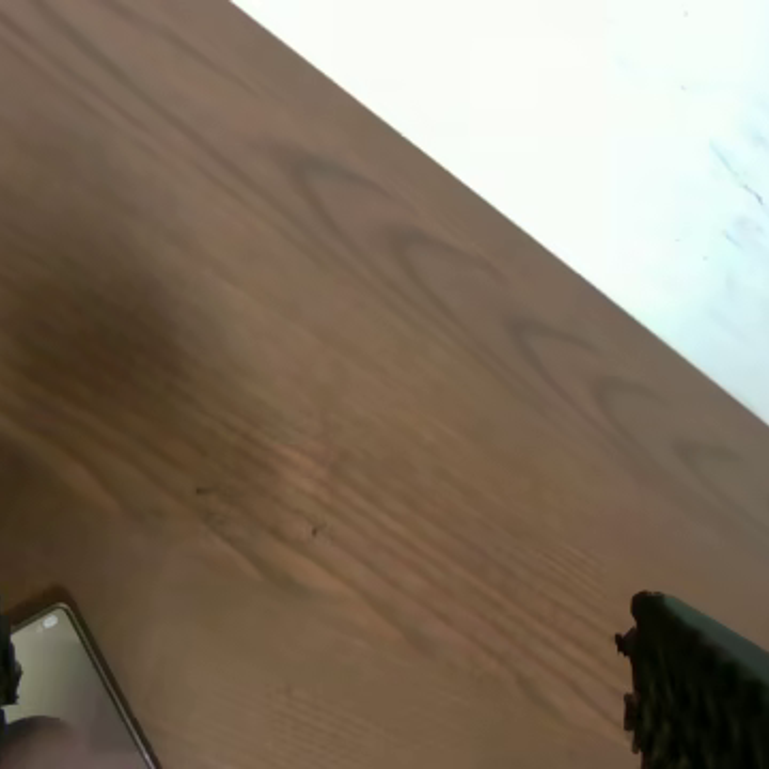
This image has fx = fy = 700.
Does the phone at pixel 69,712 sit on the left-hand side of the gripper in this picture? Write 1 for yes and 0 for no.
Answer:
1
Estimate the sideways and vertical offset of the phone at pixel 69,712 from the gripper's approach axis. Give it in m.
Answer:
0.100 left; 0.150 down
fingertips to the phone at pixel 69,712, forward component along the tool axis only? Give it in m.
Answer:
0.106
